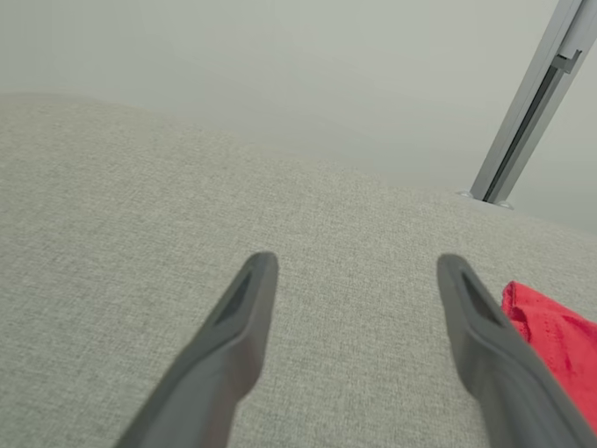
Prompt: What is the distance between the camera and the spot at (x=57, y=338)?
Response: The depth of the spot at (x=57, y=338) is 20.6 centimetres.

Prompt: So how far away from us is the spot at (x=39, y=328) in this picture?
Response: From where the picture was taken, the spot at (x=39, y=328) is about 20.9 centimetres away.

Prompt: Which of the two, the spot at (x=237, y=237) or the spot at (x=141, y=68), is further from the camera?
Response: Of the spot at (x=237, y=237) and the spot at (x=141, y=68), the more distant from the viewpoint is the spot at (x=141, y=68).

Prompt: Can you tell how far the spot at (x=81, y=278) is from the camera?
Response: The picture puts the spot at (x=81, y=278) at a depth of 23.8 centimetres.

